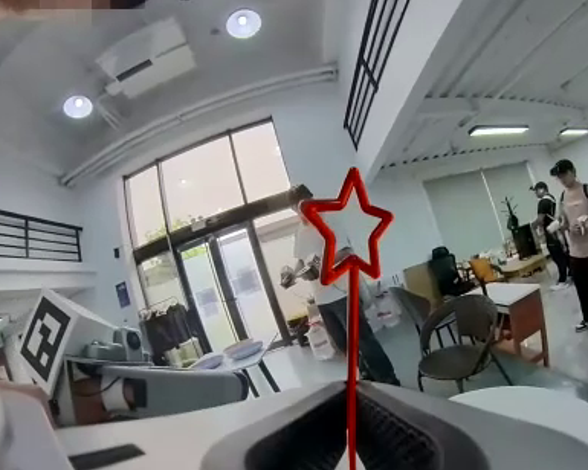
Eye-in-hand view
Question: Let me know how far beyond the spot at (384,159) the spot at (382,185) sits along the viewing direction. (in centimetres) Answer in JSON.
Answer: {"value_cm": 98}

Question: Let me know how far beyond the spot at (301,347) the spot at (150,173) sits along the viewing direction. (in centimetres) Answer in JSON.
Answer: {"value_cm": 130}

Question: Let me know how far beyond the spot at (379,99) the spot at (553,136) sits along the viewing direction. (in centimetres) Answer in JSON.
Answer: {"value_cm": 57}

